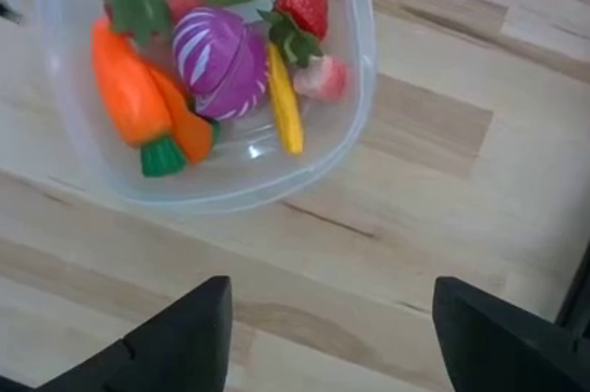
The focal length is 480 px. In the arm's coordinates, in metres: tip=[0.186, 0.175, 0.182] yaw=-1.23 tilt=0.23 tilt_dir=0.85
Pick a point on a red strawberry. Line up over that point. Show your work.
Red strawberry: at (304, 3)
Going straight down, the gripper lands at: (352, 197)
Error right in the picture ≈ -0.026 m
Error up in the picture ≈ 0.108 m
Picture right, in the arm's axes = (cos(yaw), sin(yaw)) = (cos(-1.23), sin(-1.23)) = (0.334, -0.942)
Picture up, in the arm's axes = (-sin(yaw), cos(yaw)) = (0.942, 0.334)
Move = error right × picture right + error up × picture up = -0.026 × (0.334, -0.942) + 0.108 × (0.942, 0.334) = (0.093, 0.061) m
Goal = tip + move = (0.186, 0.175) + (0.093, 0.061) = (0.279, 0.236) m
Length of the move = √(0.093² + 0.061²) = 0.111 m
Lined up already (within 0.02 m)? 0.111 ≥ 0.02, so no
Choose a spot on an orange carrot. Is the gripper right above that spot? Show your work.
Orange carrot: at (133, 99)
Going straight down, the gripper lands at: (352, 197)
Error right in the picture ≈ -0.118 m
Error up in the picture ≈ 0.058 m
Picture right, in the arm's axes = (cos(yaw), sin(yaw)) = (cos(-1.23), sin(-1.23)) = (0.334, -0.942)
Picture up, in the arm's axes = (-sin(yaw), cos(yaw)) = (0.942, 0.334)
Move = error right × picture right + error up × picture up = -0.118 × (0.334, -0.942) + 0.058 × (0.942, 0.334) = (0.015, 0.131) m
Goal = tip + move = (0.186, 0.175) + (0.015, 0.131) = (0.201, 0.306) m
Length of the move = √(0.015² + 0.131²) = 0.132 m
Lined up (within 0.02 m)? 0.132 ≥ 0.02, so no
